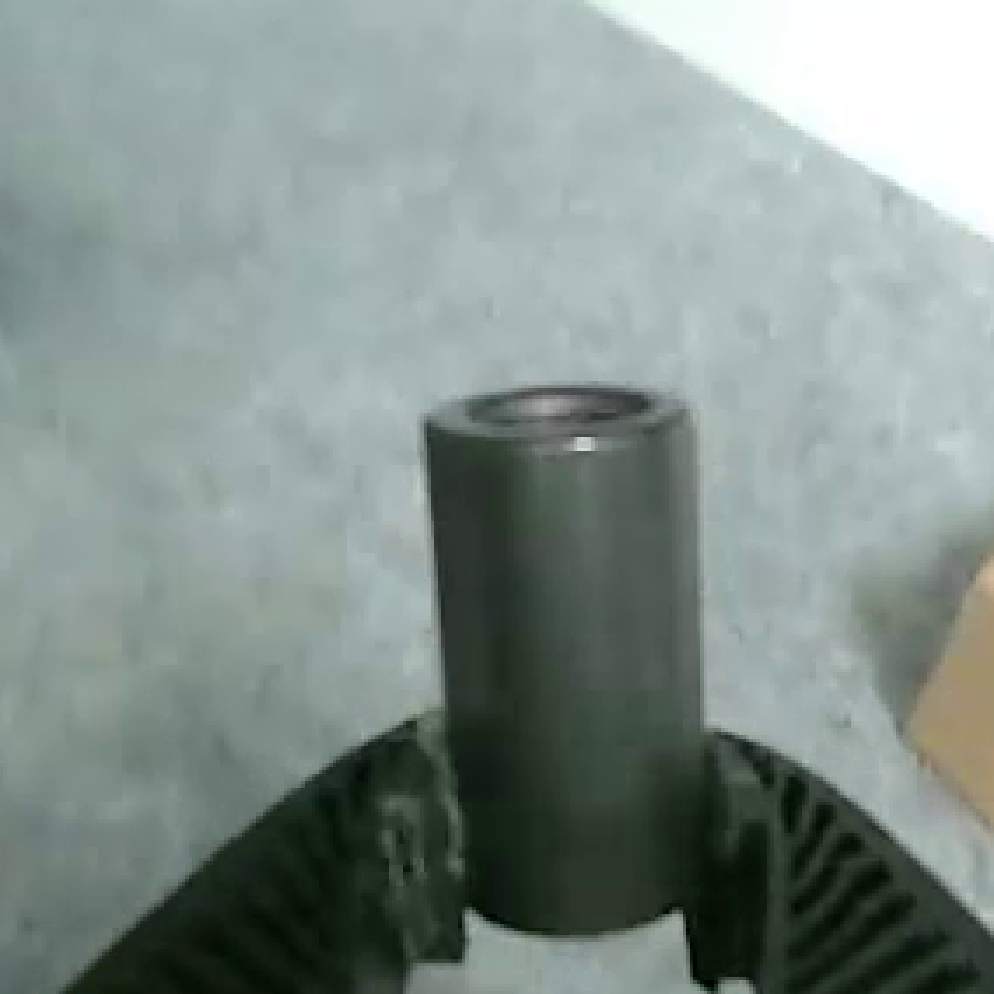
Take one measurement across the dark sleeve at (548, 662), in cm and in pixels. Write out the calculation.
Physical size ≈ 2.0 cm
Edges: (441, 669), (703, 652)
Size in pixels = √((703 - 441)² + (669 - 652)²) = 263 px
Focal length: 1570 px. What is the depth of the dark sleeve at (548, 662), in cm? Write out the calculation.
Distance = focal length × physical size / size in pixels = 1570 × 2.0 / 263 = 11.9 cm
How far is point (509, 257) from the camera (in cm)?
44.9
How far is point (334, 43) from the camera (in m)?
0.528
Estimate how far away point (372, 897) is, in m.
0.106
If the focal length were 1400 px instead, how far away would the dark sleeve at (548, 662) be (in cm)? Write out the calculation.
Distance = focal length × physical size / size in pixels = 1400 × 2.0 / 263 = 10.6 cm
